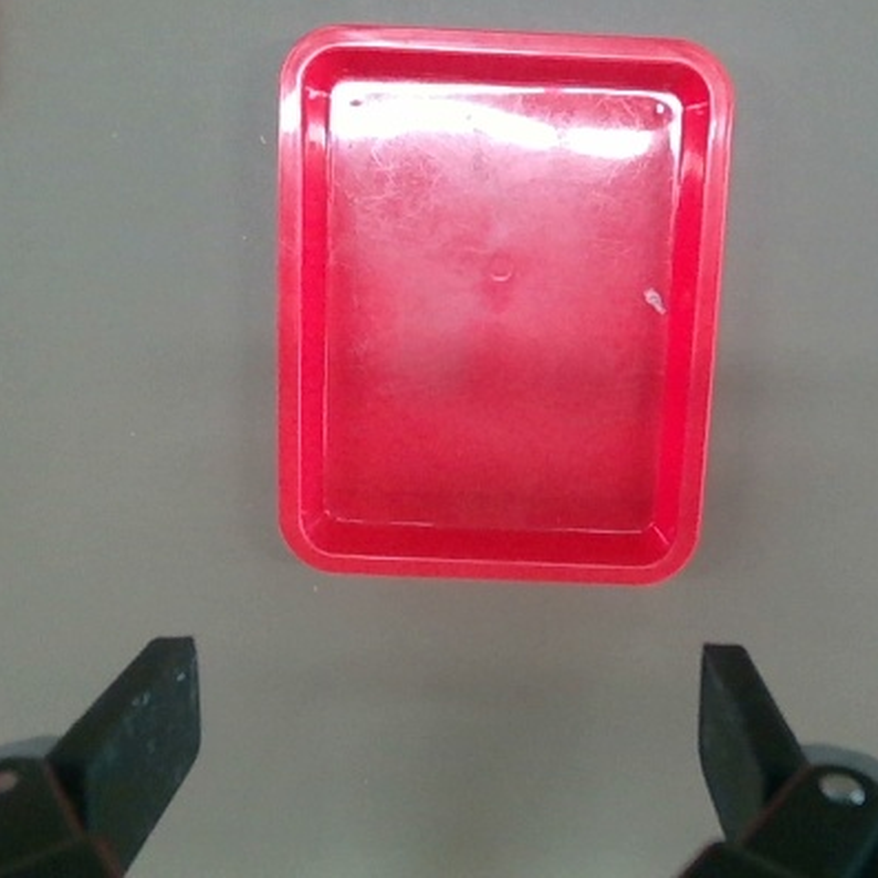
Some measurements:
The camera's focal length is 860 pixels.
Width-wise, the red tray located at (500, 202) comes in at 26.3 cm.
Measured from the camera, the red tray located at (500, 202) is 53.4 cm away.
